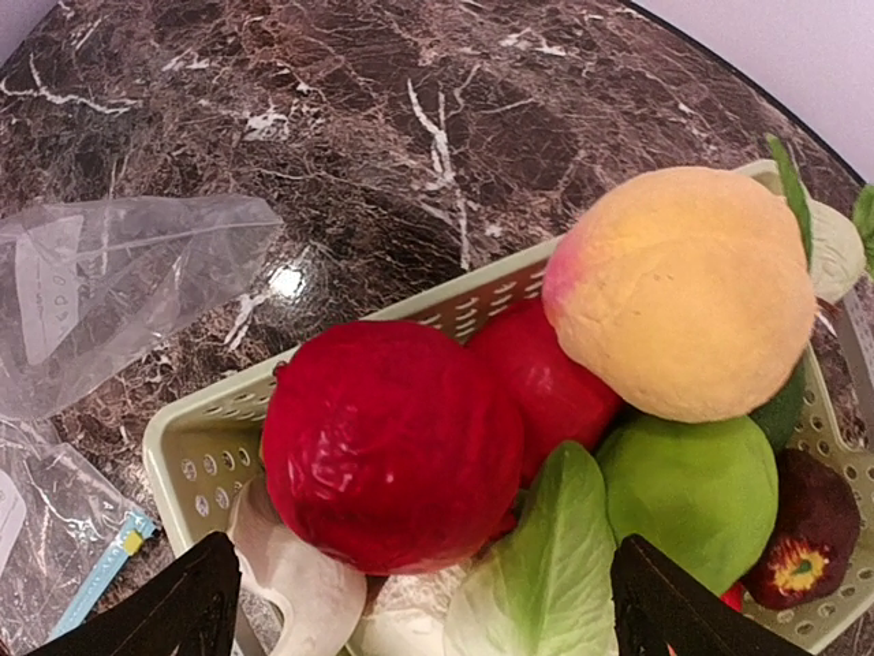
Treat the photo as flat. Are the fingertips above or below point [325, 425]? Below
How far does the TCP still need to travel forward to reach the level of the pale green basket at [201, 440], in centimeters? 7.3 cm
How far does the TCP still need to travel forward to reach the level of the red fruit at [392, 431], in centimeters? 2.1 cm
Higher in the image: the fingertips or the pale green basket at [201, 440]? The pale green basket at [201, 440]
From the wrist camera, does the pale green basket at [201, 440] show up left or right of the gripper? Left
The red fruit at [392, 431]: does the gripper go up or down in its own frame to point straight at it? Up
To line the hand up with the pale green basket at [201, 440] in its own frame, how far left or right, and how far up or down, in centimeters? Left 9.1 cm, then down 2.8 cm
